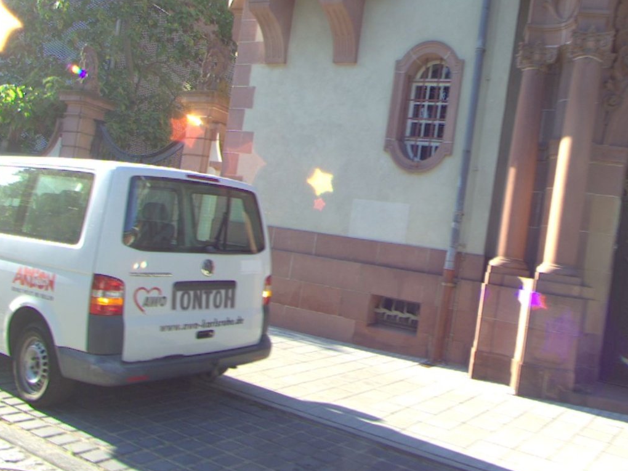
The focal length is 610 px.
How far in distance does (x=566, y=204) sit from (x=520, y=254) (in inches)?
36.6

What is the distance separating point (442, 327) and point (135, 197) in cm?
456

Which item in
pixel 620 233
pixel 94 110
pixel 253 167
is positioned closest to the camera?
pixel 620 233

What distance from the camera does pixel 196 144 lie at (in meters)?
13.1

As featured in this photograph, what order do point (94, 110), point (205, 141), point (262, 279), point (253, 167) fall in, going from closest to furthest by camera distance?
point (262, 279), point (253, 167), point (205, 141), point (94, 110)

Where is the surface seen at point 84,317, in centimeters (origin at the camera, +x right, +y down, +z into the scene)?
(-165, 58, 470)

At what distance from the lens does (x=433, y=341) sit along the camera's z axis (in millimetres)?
8096

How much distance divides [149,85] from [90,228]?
20.1 meters

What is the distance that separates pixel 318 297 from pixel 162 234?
319 cm

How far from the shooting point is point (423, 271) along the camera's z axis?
835 centimetres

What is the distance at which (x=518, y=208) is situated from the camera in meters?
7.32

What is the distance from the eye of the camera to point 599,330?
276 inches

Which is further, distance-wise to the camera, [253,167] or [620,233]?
[253,167]

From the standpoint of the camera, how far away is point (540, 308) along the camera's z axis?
657 centimetres

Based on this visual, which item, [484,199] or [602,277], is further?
[484,199]

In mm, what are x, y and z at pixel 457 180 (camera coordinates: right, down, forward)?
(1979, -727, 8216)

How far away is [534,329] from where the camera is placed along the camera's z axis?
6.58m

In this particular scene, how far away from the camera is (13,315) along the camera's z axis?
5.33m

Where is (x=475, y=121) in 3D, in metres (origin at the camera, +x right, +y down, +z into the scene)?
(2.21, -1.50, 8.10)

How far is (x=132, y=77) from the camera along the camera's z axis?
69.8ft

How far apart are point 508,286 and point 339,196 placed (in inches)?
122

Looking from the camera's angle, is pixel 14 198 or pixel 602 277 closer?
pixel 14 198

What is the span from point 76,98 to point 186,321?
1192 cm
